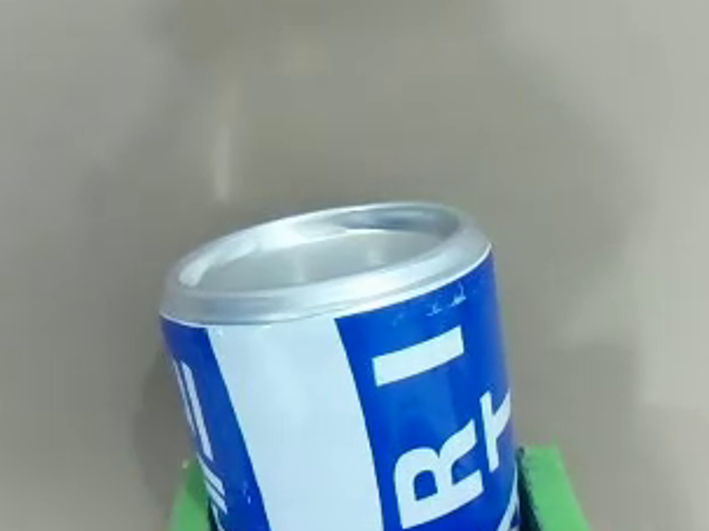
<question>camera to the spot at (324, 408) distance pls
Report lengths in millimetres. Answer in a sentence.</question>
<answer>The distance between the lens and the spot at (324, 408) is 105 millimetres.</answer>
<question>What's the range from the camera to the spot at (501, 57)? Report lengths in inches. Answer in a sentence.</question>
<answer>The camera is separated from the spot at (501, 57) by 6.0 inches.</answer>
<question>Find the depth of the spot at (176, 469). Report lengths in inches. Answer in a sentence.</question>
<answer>Seen from the camera, the spot at (176, 469) lies at a depth of 6.7 inches.</answer>
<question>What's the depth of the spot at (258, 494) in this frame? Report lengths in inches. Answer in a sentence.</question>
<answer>The distance from the camera to the spot at (258, 494) is 4.4 inches.</answer>
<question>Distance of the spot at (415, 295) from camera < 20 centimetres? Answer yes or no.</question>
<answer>Yes.</answer>
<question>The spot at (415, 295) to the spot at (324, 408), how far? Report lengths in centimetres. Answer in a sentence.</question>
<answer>Going straight from the spot at (415, 295) to the spot at (324, 408) covers 1.8 centimetres.</answer>
